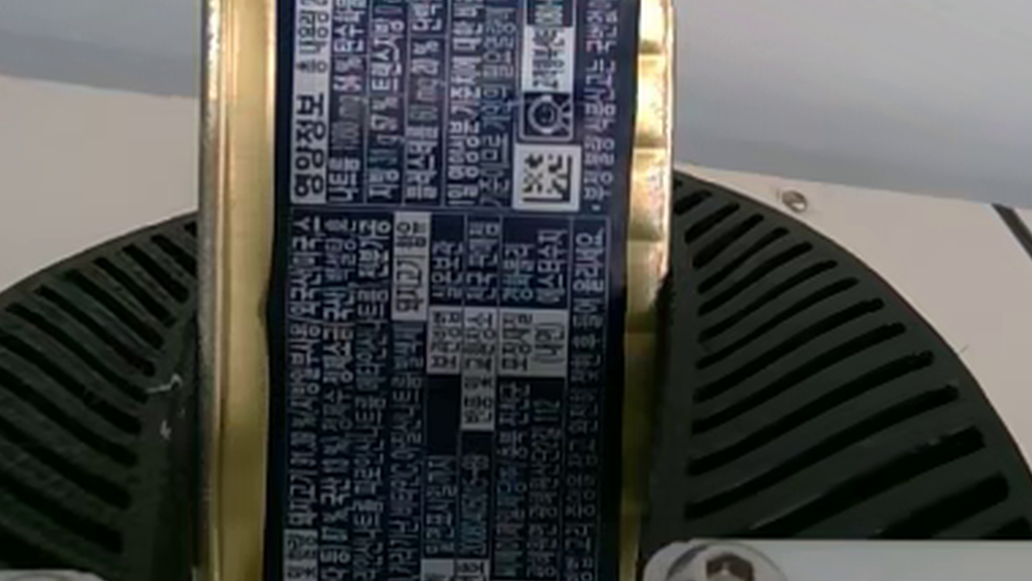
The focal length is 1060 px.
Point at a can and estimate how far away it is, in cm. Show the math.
Position in the image: (438, 88)
Opposite edges: (201, 261), (663, 269)
Span in pixels = √((663 − 201)² + (269 − 261)²) = 462 px
Real span ≈ 4.6 cm
Distance from the camera = focal length × real span / span in pixels = 1060 × 4.6 / 462 = 10.6 cm
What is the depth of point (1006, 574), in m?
0.07
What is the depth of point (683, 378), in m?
0.10
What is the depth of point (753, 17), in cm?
52.3
